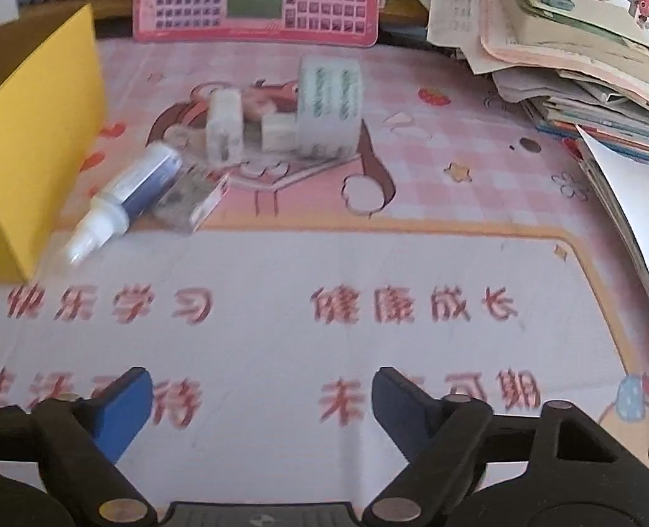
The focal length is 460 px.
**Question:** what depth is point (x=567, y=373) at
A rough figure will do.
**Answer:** Approximately 27 cm.

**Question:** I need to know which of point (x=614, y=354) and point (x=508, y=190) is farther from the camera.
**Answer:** It's point (x=508, y=190).

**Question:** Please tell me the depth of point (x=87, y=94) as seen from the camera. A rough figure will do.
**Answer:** Maybe 34 cm.

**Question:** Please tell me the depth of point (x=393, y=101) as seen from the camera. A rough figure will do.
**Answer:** Roughly 47 cm.

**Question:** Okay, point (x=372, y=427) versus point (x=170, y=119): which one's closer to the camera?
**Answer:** I'd say point (x=372, y=427).

